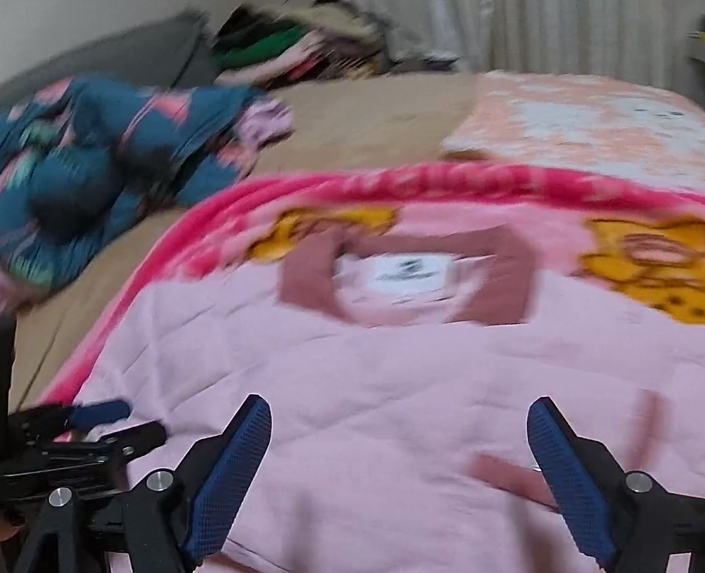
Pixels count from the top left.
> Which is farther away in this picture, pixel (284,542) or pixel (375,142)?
Pixel (375,142)
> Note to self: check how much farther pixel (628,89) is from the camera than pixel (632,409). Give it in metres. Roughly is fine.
0.76 metres
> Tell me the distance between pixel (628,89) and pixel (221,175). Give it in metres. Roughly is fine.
1.26 metres
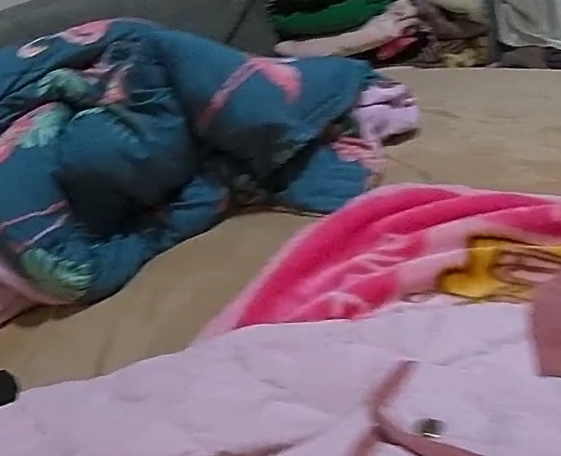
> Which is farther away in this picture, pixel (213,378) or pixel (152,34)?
Pixel (152,34)
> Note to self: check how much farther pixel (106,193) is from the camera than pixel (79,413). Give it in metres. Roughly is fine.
0.33 metres
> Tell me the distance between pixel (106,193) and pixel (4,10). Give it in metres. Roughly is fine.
1.09 metres
